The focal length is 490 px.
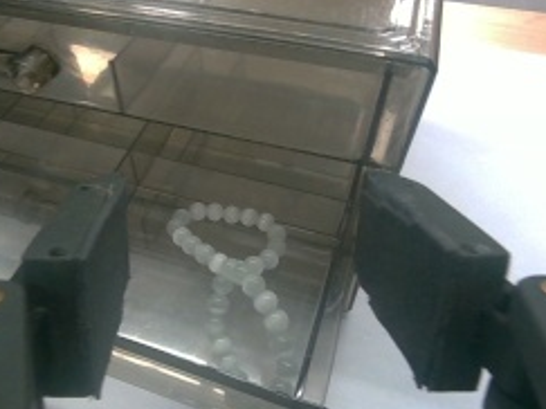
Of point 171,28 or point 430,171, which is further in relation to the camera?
point 430,171

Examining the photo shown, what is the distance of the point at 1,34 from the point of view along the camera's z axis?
134 millimetres

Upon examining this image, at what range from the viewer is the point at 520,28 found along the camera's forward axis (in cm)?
37.6

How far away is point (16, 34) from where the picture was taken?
133mm

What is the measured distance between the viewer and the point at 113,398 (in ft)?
0.516

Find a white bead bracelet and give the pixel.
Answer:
(239, 266)

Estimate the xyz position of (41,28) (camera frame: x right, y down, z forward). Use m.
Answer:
(-0.065, -0.049, 0.130)

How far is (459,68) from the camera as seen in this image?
0.309m

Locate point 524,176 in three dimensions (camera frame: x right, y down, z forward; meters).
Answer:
(0.117, -0.013, 0.247)

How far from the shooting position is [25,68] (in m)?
0.132

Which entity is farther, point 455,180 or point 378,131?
point 455,180

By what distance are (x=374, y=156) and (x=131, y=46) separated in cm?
7.0

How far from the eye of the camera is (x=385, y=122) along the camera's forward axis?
0.123 metres

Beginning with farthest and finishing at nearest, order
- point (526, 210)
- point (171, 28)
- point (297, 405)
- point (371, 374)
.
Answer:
point (526, 210)
point (371, 374)
point (171, 28)
point (297, 405)

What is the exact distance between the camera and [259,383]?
166 mm

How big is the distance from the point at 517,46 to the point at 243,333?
29.5 cm

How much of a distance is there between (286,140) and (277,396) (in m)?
0.067

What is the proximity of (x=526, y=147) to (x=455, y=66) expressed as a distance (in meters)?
0.076
